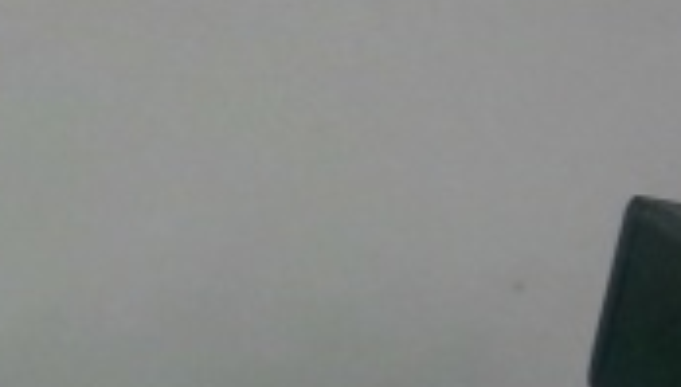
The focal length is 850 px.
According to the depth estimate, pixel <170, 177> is 0.191 m from the camera.
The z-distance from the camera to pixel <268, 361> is 0.159 m.
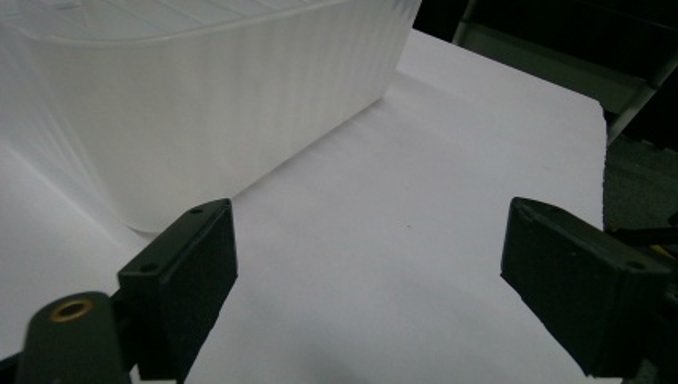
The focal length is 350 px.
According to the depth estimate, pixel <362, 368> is 0.134 m from the camera.
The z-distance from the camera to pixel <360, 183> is 0.211 m.
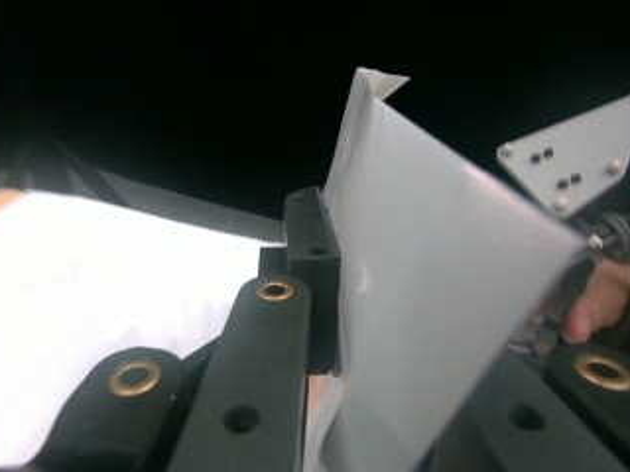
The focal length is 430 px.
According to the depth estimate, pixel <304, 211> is 0.110 m from the camera.
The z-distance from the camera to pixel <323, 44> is 0.992 m.
